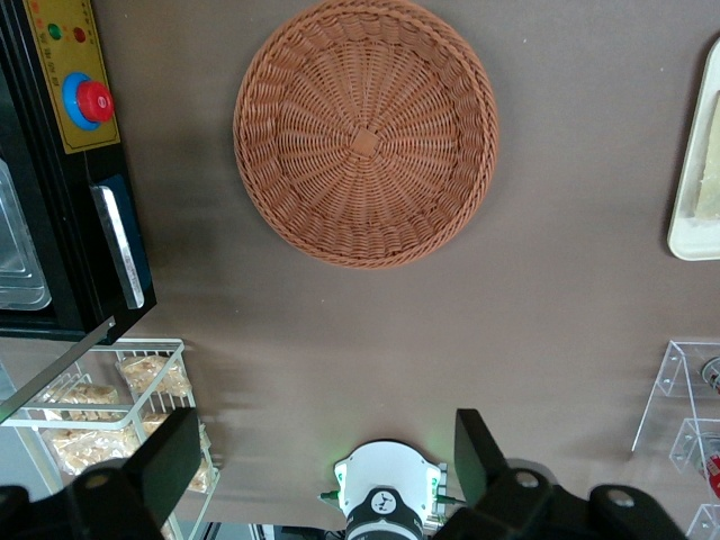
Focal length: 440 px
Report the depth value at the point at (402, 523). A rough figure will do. Roughly 626 mm from the viewpoint.
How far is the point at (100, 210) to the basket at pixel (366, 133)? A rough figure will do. Around 313 mm, point to point.
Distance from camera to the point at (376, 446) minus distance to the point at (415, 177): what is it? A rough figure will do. That's about 202 mm.
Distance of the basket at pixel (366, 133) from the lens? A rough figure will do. 513 mm or so.
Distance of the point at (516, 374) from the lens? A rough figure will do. The camera is 670 mm from the point at (516, 374).
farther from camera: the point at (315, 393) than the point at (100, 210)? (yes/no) yes
